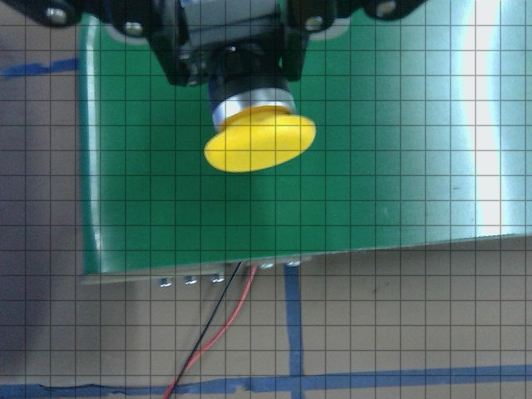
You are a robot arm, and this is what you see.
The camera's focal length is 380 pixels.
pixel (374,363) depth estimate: 25cm
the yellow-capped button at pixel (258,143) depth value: 14cm
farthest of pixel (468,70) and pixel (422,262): Pixel (422,262)
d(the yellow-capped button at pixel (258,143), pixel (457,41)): 13cm
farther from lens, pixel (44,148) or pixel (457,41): Pixel (44,148)
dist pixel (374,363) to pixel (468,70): 19cm
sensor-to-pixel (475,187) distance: 19cm
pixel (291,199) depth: 20cm
